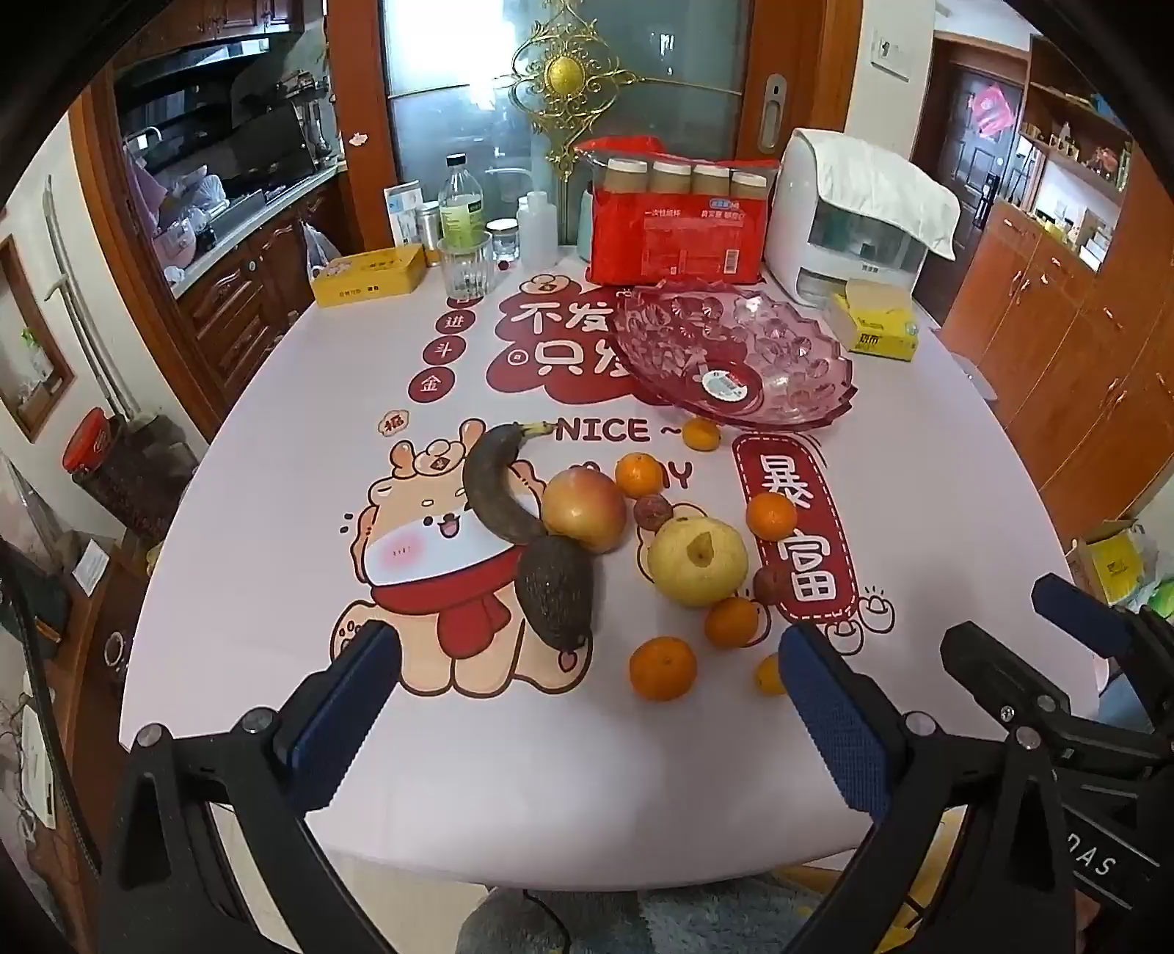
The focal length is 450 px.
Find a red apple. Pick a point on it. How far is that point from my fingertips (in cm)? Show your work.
Where the fingertips would meet: at (583, 615), depth: about 13.1 cm
Red apple: at (585, 508), depth: about 31.7 cm
Forward = object depth - fingertip depth = 31.7 - 13.1 = 18.6 cm
Right of the fingertips: about 0.1 cm
Down from the fingertips: about -2.7 cm
Total distance = sqrt(forward^2 + right^2 + down^2) = sqrt(18.6^2 + 0.1^2 + (-2.7)^2) = 18.8 cm
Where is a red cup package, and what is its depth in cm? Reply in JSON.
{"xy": [679, 221], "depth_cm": 53.7}
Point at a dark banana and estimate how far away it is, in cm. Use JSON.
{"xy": [499, 481], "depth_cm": 37.1}
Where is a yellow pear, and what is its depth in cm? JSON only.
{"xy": [697, 560], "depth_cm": 30.3}
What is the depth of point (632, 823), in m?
0.238
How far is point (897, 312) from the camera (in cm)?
51.9
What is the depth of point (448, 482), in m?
0.399
